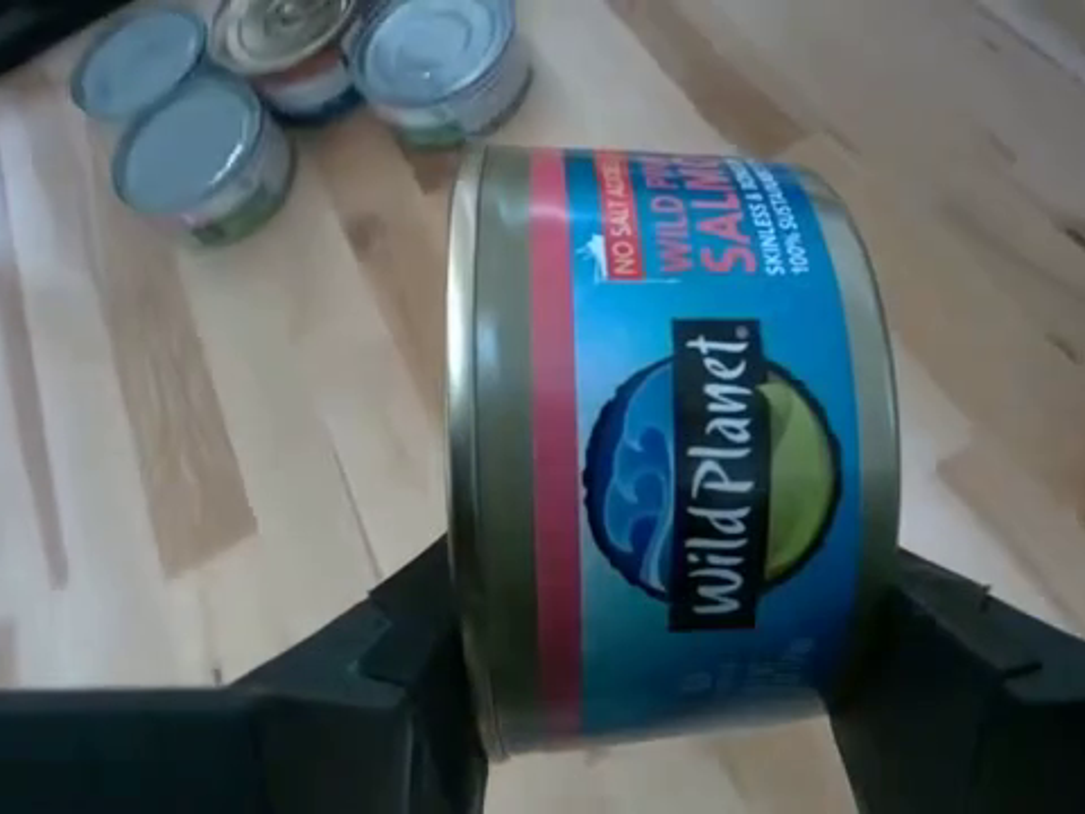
Q: How long is the Wild Planet salmon tin @ (x=676, y=451) from one end to the other? Measure in cm.
A: It measures roughly 6.8 cm.
Q: would the Wild Planet salmon tin @ (x=676, y=451) be more than 9 cm across
A: no
Q: How far is the Wild Planet salmon tin @ (x=676, y=451) from me, looking through this camera? Measure in cm.
A: That's 7.2 cm.
